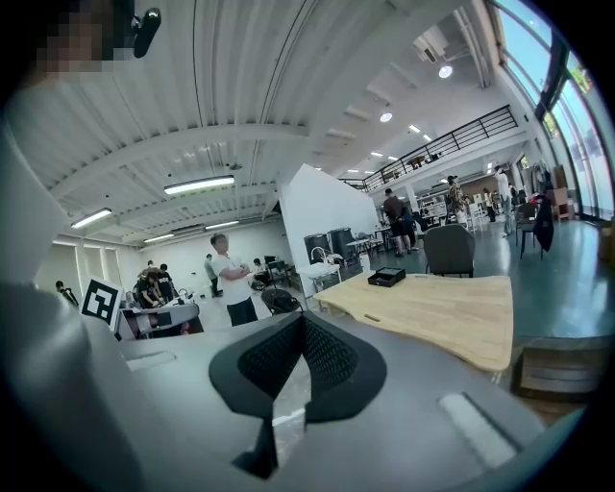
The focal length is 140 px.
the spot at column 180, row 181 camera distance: 2.1 m
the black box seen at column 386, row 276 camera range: 1.2 m
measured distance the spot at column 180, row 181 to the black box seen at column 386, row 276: 3.5 m
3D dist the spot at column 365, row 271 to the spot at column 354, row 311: 0.8 m
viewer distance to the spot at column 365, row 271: 1.6 m
